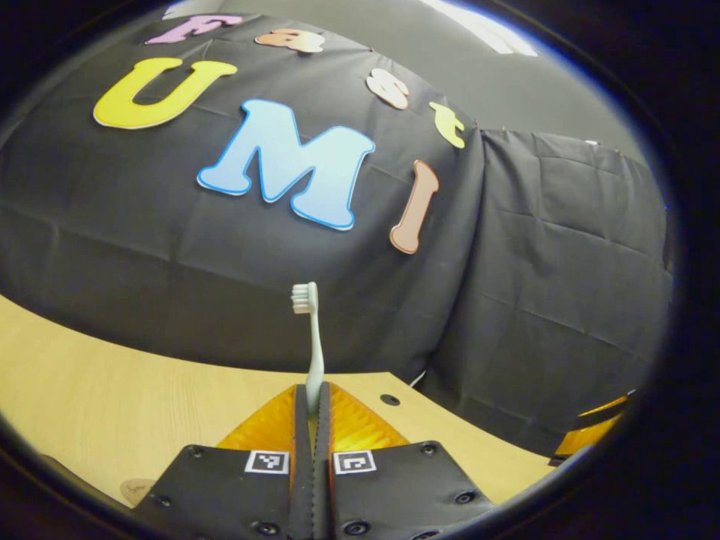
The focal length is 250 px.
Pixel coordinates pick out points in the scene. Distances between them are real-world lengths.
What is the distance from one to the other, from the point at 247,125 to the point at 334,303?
23.07 inches

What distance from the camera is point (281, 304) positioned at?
0.58 m

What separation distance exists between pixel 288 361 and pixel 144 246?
1.676ft

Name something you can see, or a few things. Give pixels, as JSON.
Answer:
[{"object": "toothbrush", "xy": [317, 364]}]

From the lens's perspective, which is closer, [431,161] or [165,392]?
[165,392]

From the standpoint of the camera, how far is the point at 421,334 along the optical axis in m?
0.91

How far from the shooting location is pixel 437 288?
2.911 feet

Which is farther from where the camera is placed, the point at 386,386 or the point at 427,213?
the point at 427,213

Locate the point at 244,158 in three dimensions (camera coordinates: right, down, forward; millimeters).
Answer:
(-256, -305, 470)

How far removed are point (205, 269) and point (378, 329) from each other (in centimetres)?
55.8

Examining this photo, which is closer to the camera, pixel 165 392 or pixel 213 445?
pixel 213 445

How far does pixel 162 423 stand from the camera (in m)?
0.19

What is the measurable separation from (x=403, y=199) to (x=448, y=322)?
22.76 inches

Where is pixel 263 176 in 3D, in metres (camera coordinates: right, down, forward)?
(-0.216, -0.255, 0.502)

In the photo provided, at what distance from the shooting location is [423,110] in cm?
74.2

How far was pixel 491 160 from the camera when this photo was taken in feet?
2.83

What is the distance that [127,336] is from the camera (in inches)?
13.66

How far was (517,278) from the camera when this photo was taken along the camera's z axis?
0.74 meters
